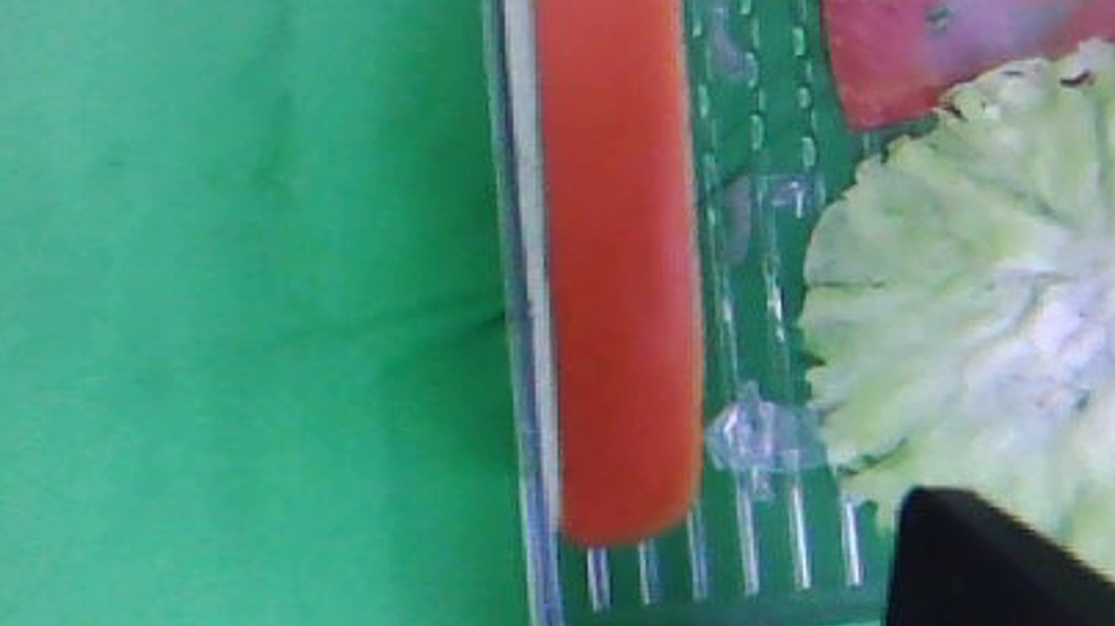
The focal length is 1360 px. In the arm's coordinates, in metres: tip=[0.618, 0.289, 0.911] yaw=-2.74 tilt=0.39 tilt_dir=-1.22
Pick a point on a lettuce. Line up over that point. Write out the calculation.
Lettuce: pixel (1061, 315)
Where the gripper would land: (396, 397)
Offset right in the picture ≈ 0.134 m
Offset up in the picture ≈ 0.021 m
Picture right, in the arm's axes = (cos(yaw), sin(yaw)) = (cos(-2.74), sin(-2.74)) = (-0.920, -0.391)
Picture up, in the arm's axes = (-sin(yaw), cos(yaw)) = (0.391, -0.920)
Move = offset right × picture right + offset up × picture up = 0.134 × (-0.920, -0.391) + 0.021 × (0.391, -0.920) = (-0.115, -0.072) m
Goal = tip + move = (0.618, 0.289) + (-0.115, -0.072) = (0.503, 0.217) m
Length of the move = √((-0.115)² + (-0.072)²) = 0.136 m
Already lined up (within 0.02 m)? 0.136 ≥ 0.02, so no
